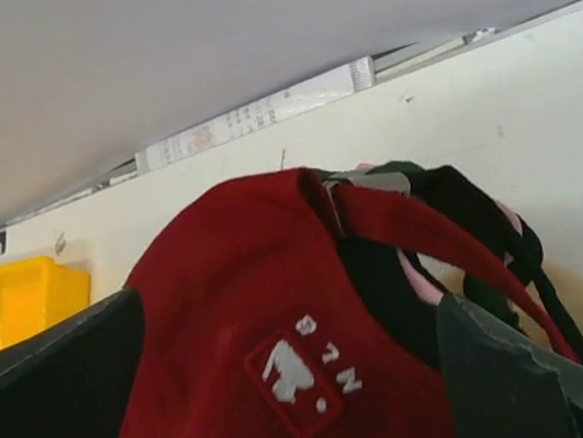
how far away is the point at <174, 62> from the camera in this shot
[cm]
51.8 centimetres.
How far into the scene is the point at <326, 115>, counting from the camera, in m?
0.514 metres.
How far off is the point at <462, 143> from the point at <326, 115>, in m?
0.133 metres.
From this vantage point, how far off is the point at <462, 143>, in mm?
424 millimetres.
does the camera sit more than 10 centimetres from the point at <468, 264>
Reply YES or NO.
YES.
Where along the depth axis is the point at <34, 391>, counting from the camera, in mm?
93 millimetres.
